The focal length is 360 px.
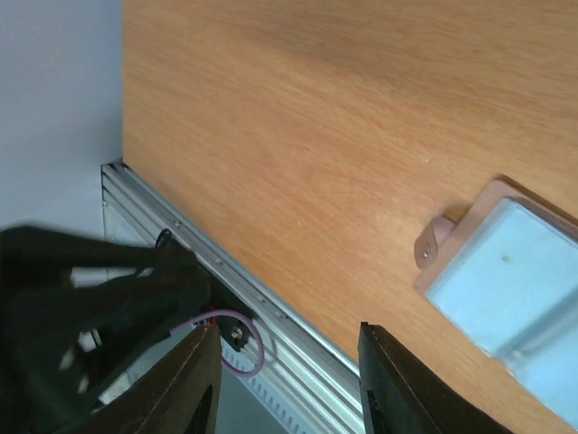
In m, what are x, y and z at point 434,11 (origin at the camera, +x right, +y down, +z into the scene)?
(0.092, -0.129, 0.225)

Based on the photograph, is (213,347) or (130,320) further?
(130,320)

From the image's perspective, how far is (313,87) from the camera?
301 millimetres

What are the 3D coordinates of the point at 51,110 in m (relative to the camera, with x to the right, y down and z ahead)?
(-0.363, -0.163, 0.543)

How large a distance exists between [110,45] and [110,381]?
0.557 metres

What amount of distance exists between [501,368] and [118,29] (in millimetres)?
644

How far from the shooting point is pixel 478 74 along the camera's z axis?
0.217 metres

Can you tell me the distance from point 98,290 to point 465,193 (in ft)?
0.723

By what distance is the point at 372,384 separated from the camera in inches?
3.42

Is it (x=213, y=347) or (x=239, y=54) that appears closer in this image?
(x=213, y=347)

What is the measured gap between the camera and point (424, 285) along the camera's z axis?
0.892 ft

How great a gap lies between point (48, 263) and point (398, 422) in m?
0.148

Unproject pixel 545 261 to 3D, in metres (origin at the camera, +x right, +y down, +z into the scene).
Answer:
(0.148, 0.026, 0.207)

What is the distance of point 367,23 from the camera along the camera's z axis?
256mm

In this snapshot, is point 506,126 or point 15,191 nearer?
point 506,126

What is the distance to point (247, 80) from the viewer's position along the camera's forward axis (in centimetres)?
35.1

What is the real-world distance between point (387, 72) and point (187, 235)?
0.355 m

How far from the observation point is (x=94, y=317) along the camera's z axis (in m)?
0.134

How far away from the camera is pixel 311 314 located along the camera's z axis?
0.369 meters

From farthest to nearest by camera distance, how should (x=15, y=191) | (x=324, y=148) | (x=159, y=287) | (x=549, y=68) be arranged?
(x=15, y=191) > (x=324, y=148) > (x=549, y=68) > (x=159, y=287)

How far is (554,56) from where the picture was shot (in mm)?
191

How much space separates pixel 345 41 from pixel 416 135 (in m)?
0.091

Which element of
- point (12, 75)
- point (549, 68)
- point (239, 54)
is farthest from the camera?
point (12, 75)
